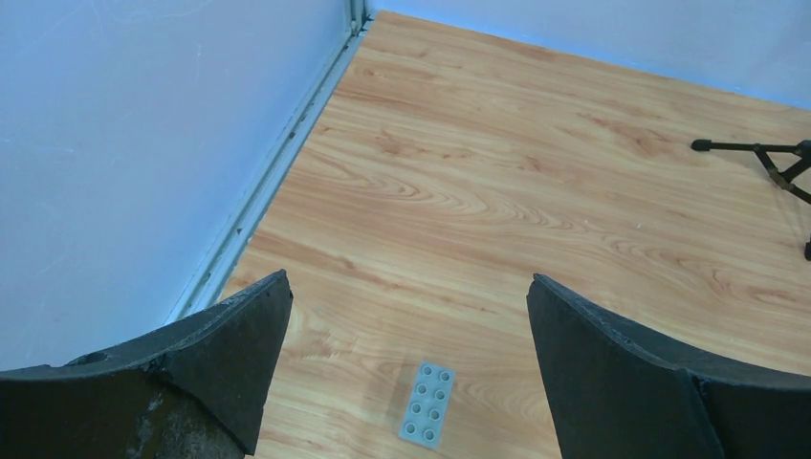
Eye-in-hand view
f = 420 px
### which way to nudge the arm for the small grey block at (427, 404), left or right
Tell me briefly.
Right, that's it.

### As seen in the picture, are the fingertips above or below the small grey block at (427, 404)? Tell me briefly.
The fingertips appear above the small grey block at (427, 404) in the picture.

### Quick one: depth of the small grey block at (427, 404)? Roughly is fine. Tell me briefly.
The small grey block at (427, 404) sits about 34 centimetres away.

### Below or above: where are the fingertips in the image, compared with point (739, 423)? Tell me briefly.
In the image, the fingertips are above point (739, 423).

